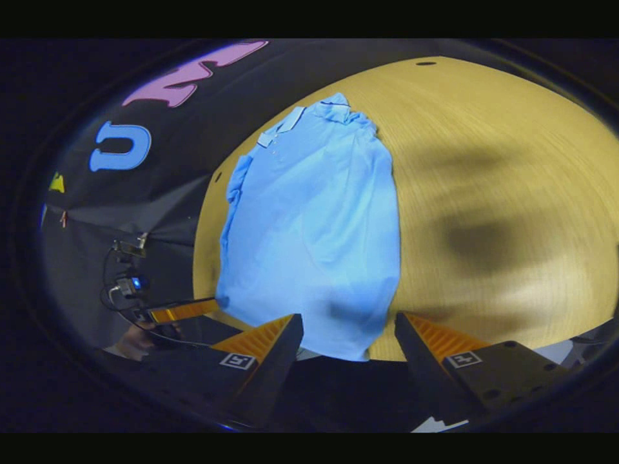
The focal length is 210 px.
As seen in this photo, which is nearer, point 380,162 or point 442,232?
point 442,232

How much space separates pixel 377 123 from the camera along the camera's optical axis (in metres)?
0.232

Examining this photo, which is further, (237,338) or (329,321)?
(329,321)

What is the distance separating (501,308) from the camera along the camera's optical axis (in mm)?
90

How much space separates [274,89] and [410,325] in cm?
76.4

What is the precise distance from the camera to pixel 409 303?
148 millimetres

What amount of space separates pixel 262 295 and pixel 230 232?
8.55 inches

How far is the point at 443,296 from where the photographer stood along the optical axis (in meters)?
0.128

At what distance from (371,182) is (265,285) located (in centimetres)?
21.2

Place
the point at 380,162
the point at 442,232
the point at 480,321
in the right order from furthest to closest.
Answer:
the point at 380,162, the point at 442,232, the point at 480,321

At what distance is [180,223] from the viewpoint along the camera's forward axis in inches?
34.41

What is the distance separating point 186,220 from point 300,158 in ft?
2.750

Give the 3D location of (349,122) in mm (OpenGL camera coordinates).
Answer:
(54, 191, -262)

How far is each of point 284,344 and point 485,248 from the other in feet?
0.559

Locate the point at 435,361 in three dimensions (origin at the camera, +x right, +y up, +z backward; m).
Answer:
(0.056, -0.070, -0.062)

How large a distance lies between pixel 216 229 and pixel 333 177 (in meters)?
0.464

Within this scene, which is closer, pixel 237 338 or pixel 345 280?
pixel 237 338

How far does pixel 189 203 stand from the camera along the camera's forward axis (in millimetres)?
859

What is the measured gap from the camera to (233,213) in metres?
0.449

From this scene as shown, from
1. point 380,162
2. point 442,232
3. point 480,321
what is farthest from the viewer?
point 380,162

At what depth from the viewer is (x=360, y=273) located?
18.1cm

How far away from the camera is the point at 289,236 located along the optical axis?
0.868 feet

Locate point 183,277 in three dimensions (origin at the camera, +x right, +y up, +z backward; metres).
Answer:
(-0.767, -0.294, -1.017)
